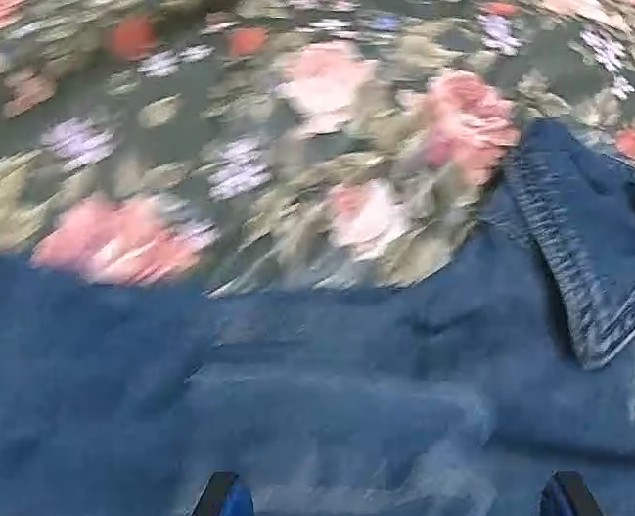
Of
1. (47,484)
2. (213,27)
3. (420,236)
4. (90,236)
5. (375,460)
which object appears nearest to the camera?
(47,484)

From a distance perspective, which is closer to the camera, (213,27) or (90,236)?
(90,236)

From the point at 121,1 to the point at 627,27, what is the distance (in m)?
0.284

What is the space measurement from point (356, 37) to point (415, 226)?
0.105 meters

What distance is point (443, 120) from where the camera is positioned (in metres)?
0.275

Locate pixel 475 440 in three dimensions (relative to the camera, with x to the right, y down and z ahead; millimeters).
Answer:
(52, 60, 189)

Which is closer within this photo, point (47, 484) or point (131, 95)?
point (47, 484)

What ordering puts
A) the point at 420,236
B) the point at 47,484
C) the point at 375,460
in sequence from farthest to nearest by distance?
the point at 420,236, the point at 375,460, the point at 47,484

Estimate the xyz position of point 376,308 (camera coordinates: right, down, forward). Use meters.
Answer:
(0.021, 0.018, 0.218)

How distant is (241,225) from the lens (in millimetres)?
254

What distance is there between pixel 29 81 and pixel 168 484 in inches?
7.35

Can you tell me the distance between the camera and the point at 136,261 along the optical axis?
0.234 m

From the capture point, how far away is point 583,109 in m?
0.279

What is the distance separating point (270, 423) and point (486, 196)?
0.490 ft

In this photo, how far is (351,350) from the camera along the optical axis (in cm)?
20.3

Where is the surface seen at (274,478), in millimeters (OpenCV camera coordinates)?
(-14, 65, 170)

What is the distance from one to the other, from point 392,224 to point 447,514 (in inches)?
5.17

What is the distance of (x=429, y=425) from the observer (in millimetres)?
190

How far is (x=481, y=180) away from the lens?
0.883ft

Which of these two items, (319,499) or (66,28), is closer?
(319,499)

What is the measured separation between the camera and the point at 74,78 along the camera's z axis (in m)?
0.256

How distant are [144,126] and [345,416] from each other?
0.530 ft

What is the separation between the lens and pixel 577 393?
20.5 centimetres
